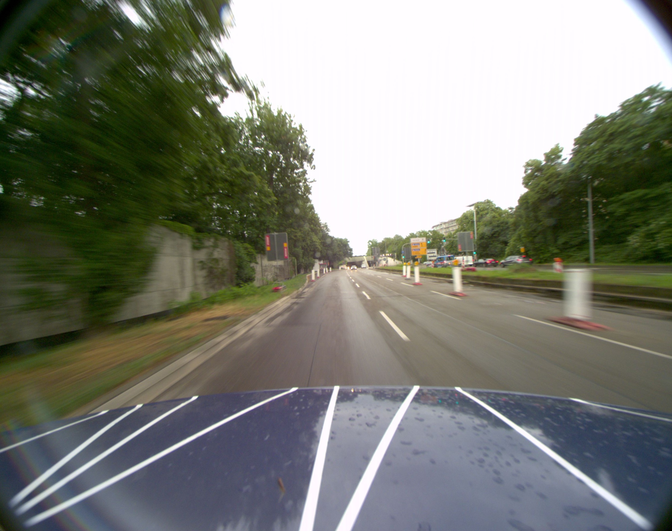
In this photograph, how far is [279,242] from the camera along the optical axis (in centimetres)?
1377

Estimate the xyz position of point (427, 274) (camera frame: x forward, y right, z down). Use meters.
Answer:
(24.61, 9.38, 0.71)

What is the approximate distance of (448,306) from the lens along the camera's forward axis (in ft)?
29.2

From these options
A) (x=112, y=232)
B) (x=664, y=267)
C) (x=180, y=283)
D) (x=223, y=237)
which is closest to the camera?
(x=112, y=232)

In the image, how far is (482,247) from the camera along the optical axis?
167 feet

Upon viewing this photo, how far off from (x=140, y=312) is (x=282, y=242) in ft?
23.5

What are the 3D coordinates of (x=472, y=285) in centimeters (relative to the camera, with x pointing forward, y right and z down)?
(1571, 901, 115)

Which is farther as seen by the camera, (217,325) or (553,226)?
(553,226)

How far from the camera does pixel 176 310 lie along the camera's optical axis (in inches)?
420

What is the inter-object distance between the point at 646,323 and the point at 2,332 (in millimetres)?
17879

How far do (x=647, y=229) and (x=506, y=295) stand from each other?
2257 cm

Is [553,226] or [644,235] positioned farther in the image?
[553,226]

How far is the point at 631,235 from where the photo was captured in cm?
2590

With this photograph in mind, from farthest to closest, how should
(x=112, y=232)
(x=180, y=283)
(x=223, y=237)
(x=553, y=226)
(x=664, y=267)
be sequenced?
(x=553, y=226), (x=664, y=267), (x=223, y=237), (x=180, y=283), (x=112, y=232)

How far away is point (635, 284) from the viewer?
302 inches

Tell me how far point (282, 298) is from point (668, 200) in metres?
35.8

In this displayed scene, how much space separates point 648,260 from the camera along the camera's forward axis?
22693 millimetres

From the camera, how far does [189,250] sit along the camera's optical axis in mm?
12176

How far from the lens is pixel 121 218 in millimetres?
5273

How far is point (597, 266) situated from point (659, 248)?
216 inches

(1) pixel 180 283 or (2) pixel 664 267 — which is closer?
(1) pixel 180 283

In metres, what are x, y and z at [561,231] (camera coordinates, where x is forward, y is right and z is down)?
(33.12, 31.43, -5.19)

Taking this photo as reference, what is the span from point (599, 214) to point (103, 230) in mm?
50557
